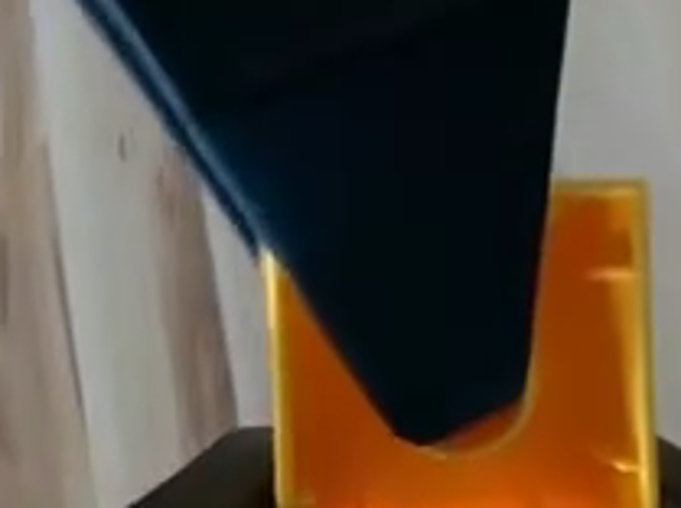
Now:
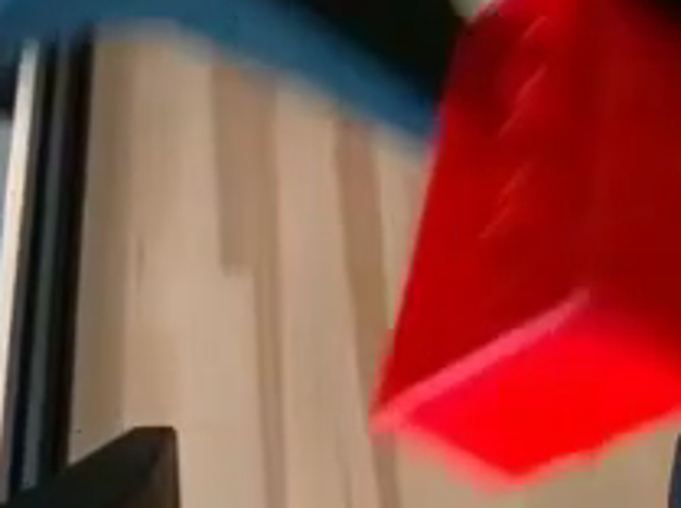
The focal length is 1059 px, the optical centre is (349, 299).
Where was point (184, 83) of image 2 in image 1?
out of view
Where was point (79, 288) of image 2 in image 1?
out of view
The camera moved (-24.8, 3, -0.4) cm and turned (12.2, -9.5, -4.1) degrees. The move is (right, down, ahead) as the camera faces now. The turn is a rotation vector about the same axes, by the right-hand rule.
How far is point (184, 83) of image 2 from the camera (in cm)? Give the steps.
Same point in image 1: out of view, so can't triangulate
Depth ≈ 49.5 cm
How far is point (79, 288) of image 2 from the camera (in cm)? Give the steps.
Same point in image 1: out of view, so can't triangulate
Depth ≈ 46.9 cm
